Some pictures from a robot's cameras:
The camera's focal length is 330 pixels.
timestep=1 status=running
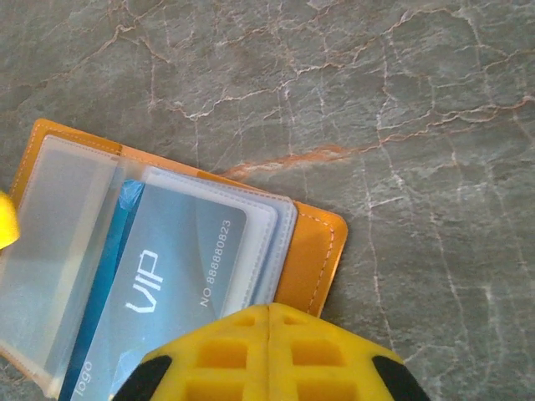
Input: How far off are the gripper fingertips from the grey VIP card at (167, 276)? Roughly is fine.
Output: approximately 38 mm
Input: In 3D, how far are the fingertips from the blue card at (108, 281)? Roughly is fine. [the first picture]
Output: approximately 63 mm
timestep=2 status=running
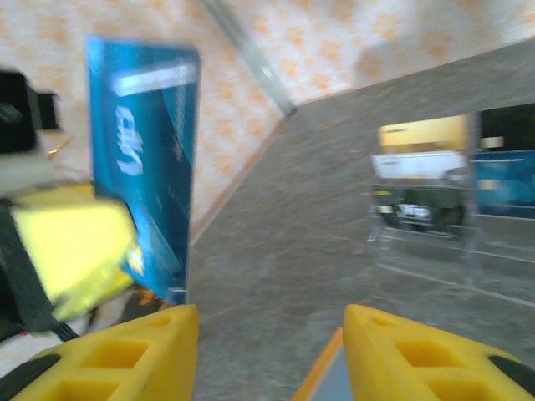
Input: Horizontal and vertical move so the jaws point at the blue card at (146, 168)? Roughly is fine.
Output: left 41 mm / up 35 mm
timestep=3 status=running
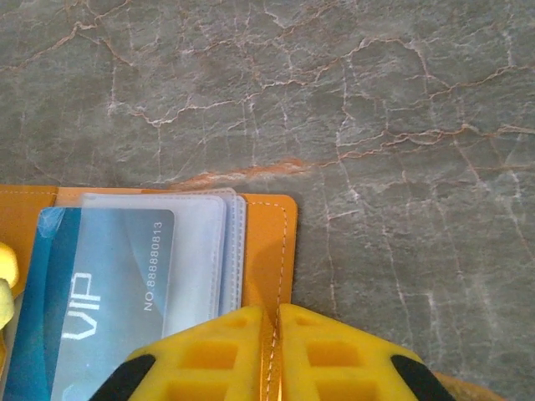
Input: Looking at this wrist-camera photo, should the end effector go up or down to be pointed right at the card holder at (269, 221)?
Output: up
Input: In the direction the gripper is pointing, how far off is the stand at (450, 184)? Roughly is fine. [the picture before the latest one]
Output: approximately 200 mm
